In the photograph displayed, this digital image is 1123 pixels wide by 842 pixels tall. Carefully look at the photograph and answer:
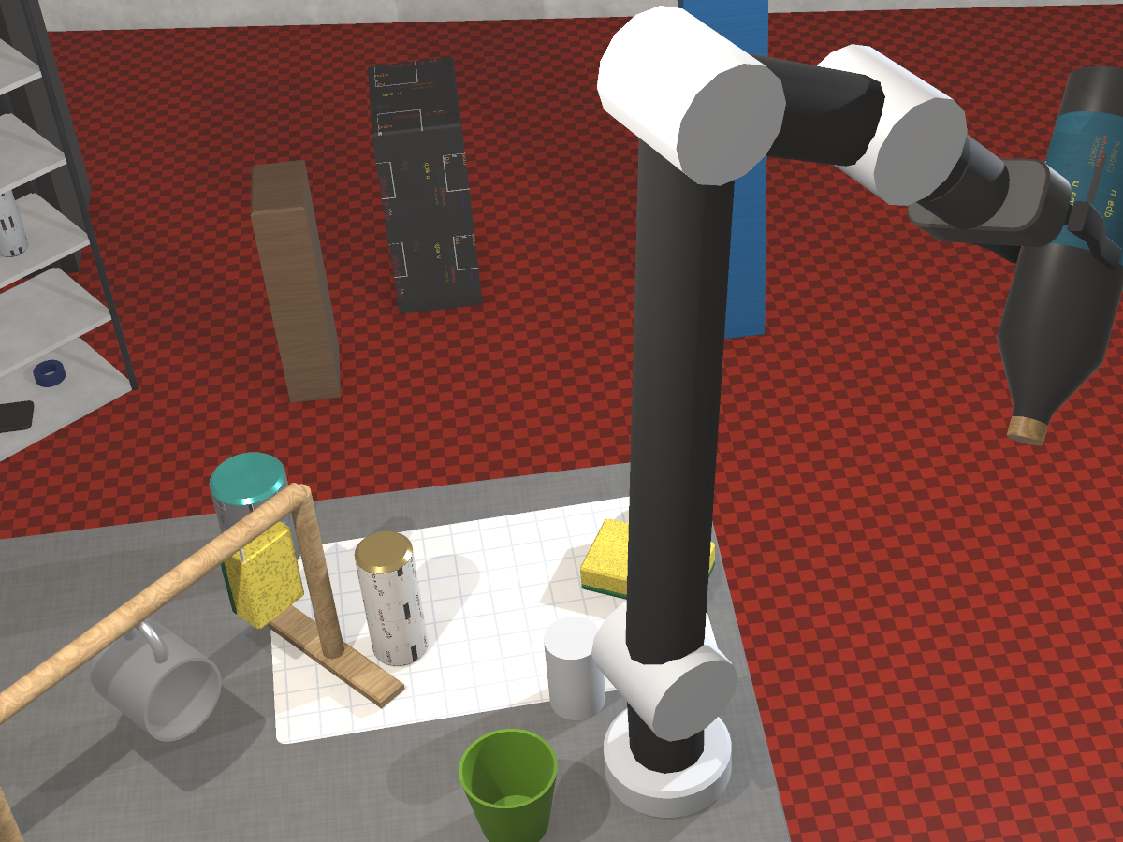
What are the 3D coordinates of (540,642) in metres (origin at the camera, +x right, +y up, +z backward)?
(-0.020, -0.210, -1.749)

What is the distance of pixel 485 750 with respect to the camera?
1.577m

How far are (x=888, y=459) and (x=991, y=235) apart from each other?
166.4 cm

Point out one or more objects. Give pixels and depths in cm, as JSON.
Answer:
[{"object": "mug", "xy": [142, 670], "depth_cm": 152.6}, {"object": "sponge", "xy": [264, 577], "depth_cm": 161.5}]

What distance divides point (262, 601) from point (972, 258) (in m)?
2.149

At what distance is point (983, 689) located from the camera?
8.806 ft

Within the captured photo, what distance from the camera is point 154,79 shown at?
413.7 cm

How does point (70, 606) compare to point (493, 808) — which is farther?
point (70, 606)

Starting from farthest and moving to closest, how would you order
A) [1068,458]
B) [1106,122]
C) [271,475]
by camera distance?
[1068,458]
[271,475]
[1106,122]

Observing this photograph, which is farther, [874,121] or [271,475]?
[271,475]

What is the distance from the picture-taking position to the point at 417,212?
129.49 inches

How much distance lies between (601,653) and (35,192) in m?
2.018

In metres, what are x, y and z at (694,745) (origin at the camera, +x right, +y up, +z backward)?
(0.113, -0.276, -1.571)

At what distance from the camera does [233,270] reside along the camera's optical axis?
357.5 cm

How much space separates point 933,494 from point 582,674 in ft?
4.859

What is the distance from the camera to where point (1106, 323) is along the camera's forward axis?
149.7 cm

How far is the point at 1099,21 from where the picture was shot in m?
4.066

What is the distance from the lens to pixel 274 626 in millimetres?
1772
